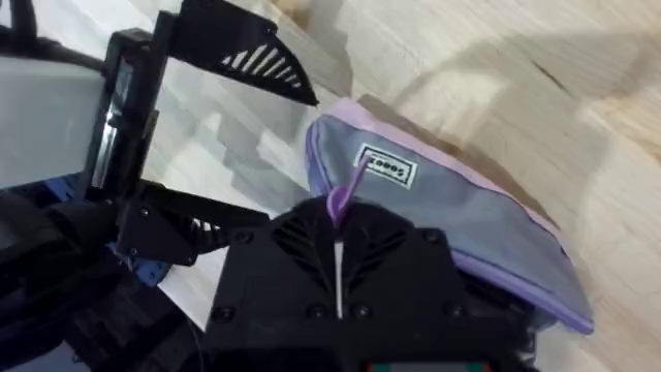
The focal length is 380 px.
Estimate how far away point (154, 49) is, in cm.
19.9
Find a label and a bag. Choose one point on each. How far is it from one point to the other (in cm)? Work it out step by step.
Label: pixel (388, 165), depth ≈ 24.7 cm
Bag: pixel (503, 242), depth ≈ 23.3 cm
Difference in the image plane ≈ 8.4 cm
Depth difference = 24.7 − 23.3 = 1.4 cm
Straight-line distance = √(difference in the image plane² + depth difference²) = √(8.4² + 1.4²) = 8.5 cm
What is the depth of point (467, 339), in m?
0.10
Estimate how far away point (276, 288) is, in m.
0.12
